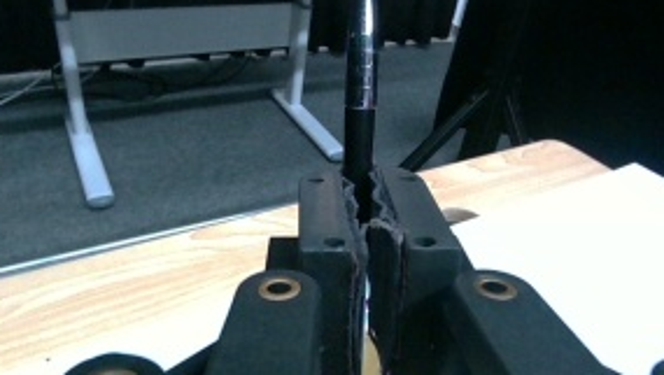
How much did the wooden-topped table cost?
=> Can't tell from the photo.
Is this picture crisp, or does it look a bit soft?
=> The picture looks a bit soft and grainy, with little fine detail.
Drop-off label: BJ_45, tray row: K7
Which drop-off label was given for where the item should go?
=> The drop-off label given is BJ_45.
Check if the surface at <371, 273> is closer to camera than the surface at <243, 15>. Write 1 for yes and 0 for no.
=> 1
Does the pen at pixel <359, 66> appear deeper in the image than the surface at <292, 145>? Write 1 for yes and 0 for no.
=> 0
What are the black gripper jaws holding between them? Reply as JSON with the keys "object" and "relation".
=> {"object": "pen", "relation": "between the gripper jaws"}
